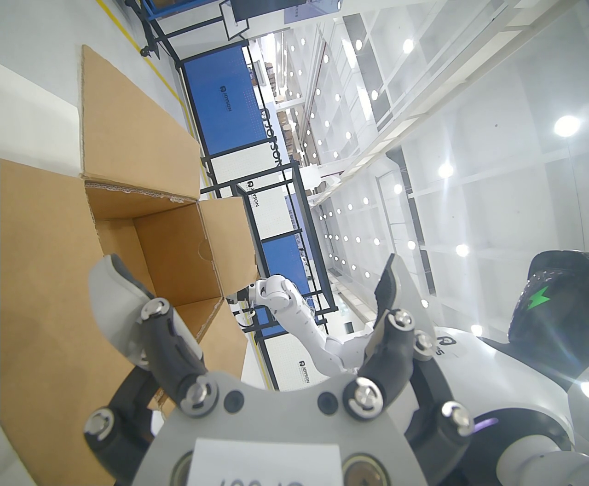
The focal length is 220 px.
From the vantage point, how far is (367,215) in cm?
643.9

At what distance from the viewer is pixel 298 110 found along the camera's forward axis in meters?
6.141

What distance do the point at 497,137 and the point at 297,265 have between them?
4281 mm

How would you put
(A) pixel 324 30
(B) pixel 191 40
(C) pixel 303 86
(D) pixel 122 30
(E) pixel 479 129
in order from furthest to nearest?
1. (C) pixel 303 86
2. (A) pixel 324 30
3. (E) pixel 479 129
4. (B) pixel 191 40
5. (D) pixel 122 30

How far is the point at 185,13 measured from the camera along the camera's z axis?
2.254 metres

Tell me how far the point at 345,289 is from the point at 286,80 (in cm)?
615.1

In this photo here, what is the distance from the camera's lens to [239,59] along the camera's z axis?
2.976m

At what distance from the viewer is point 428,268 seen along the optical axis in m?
5.306

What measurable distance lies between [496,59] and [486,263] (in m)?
3.553

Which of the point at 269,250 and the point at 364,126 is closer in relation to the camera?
the point at 269,250

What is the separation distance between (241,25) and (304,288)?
338.9 centimetres

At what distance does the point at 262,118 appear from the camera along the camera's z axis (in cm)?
308.4

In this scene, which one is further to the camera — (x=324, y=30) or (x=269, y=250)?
(x=324, y=30)

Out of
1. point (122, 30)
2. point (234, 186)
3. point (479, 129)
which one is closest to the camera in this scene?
point (234, 186)

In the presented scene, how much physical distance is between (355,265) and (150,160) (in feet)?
23.629

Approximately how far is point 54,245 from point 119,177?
0.366ft

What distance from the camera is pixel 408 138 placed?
15.958 feet

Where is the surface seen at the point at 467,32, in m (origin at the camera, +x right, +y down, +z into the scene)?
(2.818, -3.243, 2.931)

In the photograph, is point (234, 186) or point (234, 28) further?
point (234, 28)

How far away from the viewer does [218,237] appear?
1.669 feet

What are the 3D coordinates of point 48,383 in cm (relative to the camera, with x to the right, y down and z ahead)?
(-13.2, 7.7, 11.1)

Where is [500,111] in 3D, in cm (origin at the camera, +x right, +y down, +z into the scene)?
(383.3, -237.2, 349.7)

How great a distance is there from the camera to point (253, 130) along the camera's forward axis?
3097mm
